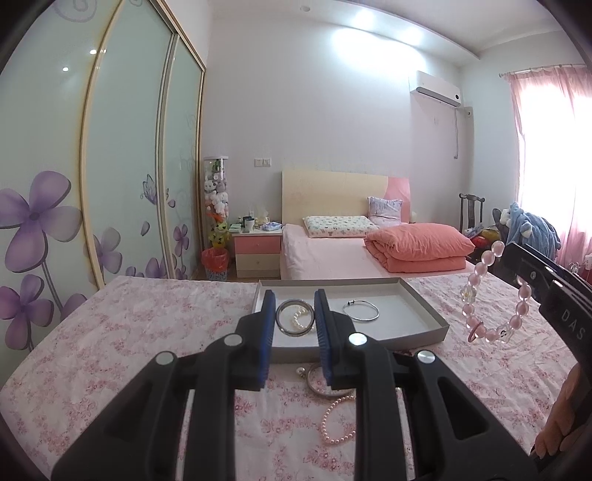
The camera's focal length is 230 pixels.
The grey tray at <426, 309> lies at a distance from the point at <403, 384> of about 0.39 m.
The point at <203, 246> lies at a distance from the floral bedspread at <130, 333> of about 2.19 m.
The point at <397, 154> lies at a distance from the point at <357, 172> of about 0.57 m.
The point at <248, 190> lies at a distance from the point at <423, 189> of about 2.12 m.
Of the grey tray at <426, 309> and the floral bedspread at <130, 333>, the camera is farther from the grey tray.
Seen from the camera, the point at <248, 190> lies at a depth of 2.30 m.
